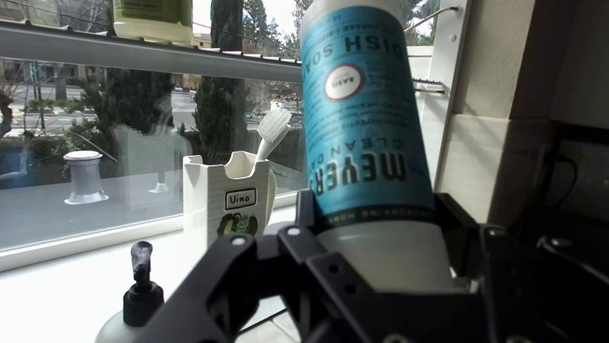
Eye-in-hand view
The camera is separated from the surface at (405, 308) by 89 mm.
From the viewpoint of this photo, the bottle @ (362, 124) is 147 mm away.
Between the brush @ (273, 129) and the surface at (387, 18), the one that lies farther from the camera is the brush @ (273, 129).
The surface at (352, 135) lies at roughly 147 mm from the camera.
Measured point to point, the brush @ (273, 129) and the surface at (336, 103) are 412 mm apart.
